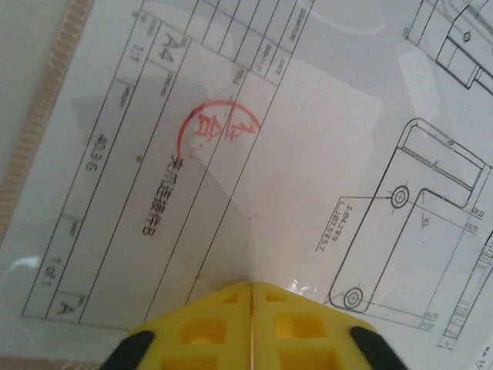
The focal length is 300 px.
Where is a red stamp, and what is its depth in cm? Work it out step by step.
Pixel: (219, 119)
Edges: (178, 134), (252, 113)
Size in the image = sqrt((252 - 178)**2 + (134 - 113)**2) = 77 px
Physical size ~ 2.1 cm
Distance = focal length * physical size / size in the image = 300 * 2.1 / 77 = 8.2 cm
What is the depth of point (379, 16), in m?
0.09
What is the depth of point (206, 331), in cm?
7.2
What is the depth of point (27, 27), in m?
0.07
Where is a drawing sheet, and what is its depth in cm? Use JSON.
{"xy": [298, 146], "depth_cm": 9.2}
